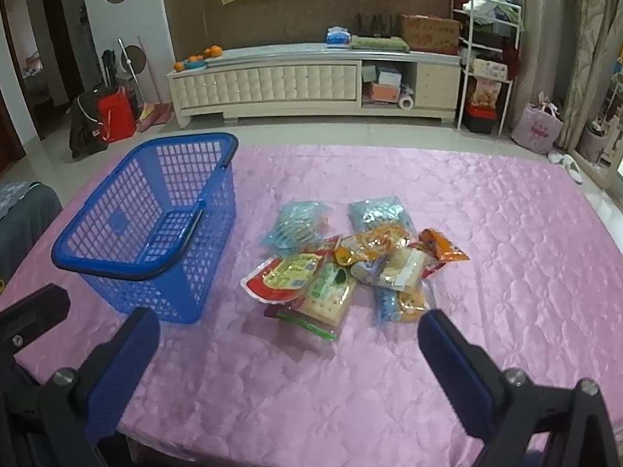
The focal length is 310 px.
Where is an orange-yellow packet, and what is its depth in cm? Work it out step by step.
Pixel: (367, 245)
Edges: (334, 256), (408, 232)
Apparent span = √((408 - 334)² + (256 - 232)²) = 78 px
Real span ≈ 9.5 cm
Depth = focal length × real span / apparent span = 310 × 9.5 / 78 = 37.8 cm
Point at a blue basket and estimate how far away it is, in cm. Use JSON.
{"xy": [147, 241], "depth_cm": 44.7}
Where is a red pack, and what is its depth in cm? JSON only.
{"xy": [115, 110], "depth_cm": 171.0}
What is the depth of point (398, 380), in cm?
26.3
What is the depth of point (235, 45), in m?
1.74
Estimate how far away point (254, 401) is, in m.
0.26
